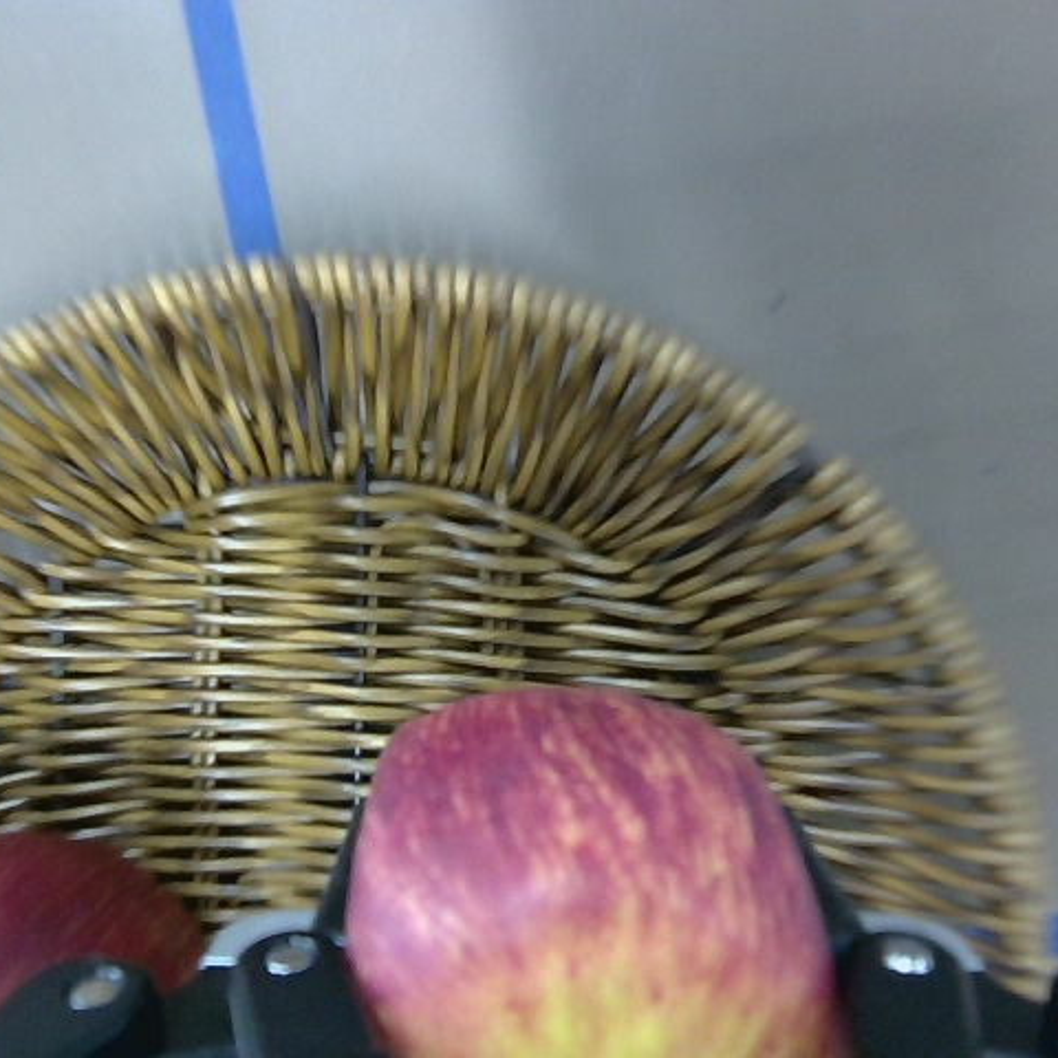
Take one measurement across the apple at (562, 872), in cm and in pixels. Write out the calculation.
Actual size ≈ 5.0 cm
Edges: (351, 872), (805, 872)
Size in pixels = 805 − 351 = 454 px
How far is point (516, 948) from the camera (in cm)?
9.8
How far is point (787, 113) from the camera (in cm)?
22.8
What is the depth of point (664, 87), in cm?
22.8
